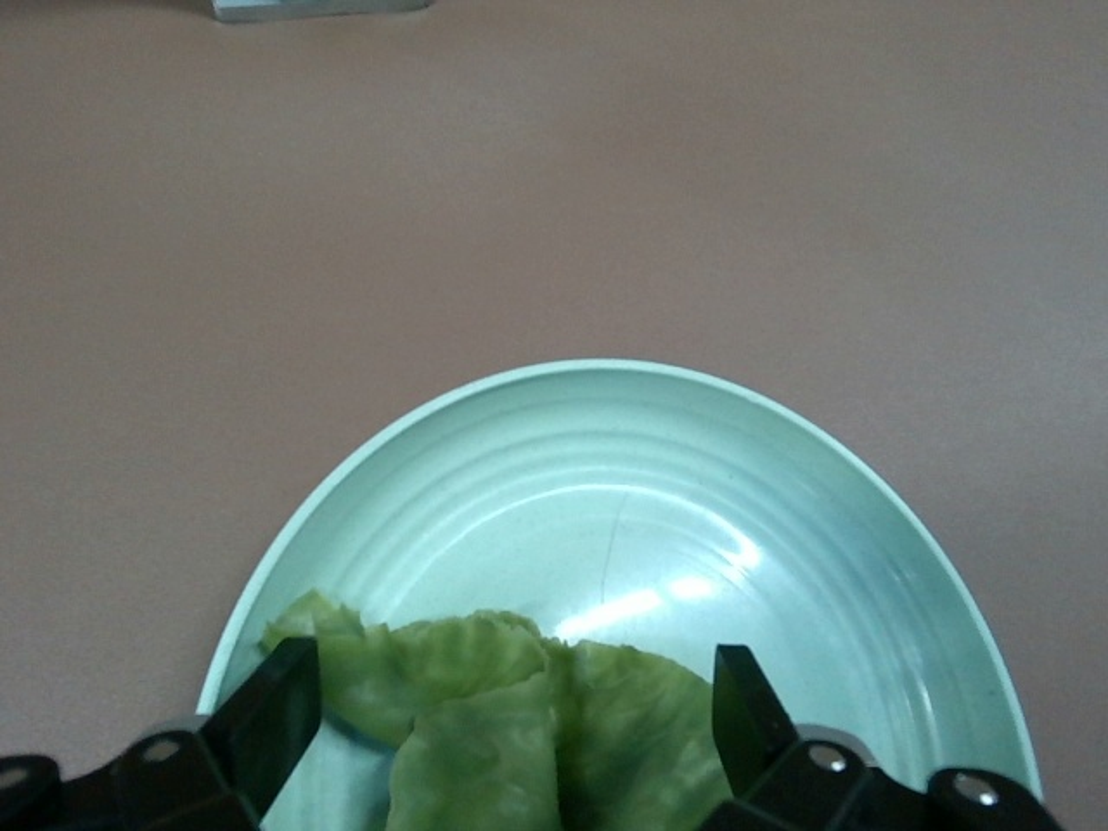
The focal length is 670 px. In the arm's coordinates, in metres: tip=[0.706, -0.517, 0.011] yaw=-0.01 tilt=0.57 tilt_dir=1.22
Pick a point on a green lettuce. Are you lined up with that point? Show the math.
Green lettuce: pixel (520, 727)
Going straight down, the gripper lands at: (517, 676)
Gap right in the picture ≈ -0.001 m
Gap up in the picture ≈ -0.011 m
Picture right, in the arm's axes = (cos(yaw), sin(yaw)) = (cos(-0.01), sin(-0.01)) = (1.000, -0.010)
Picture up, in the arm's axes = (-sin(yaw), cos(yaw)) = (0.010, 1.000)
Move = gap right · picture right + gap up · picture up = -0.001 · (1.000, -0.010) + (-0.011) · (0.010, 1.000) = (-0.001, -0.011) m
Target = tip + move = (0.706, -0.517) + (-0.001, -0.011) = (0.705, -0.528) m
Distance to move = √((-0.001)² + (-0.011)²) = 0.011 m
Lined up (within 0.02 m)? 0.011 < 0.02, so yes
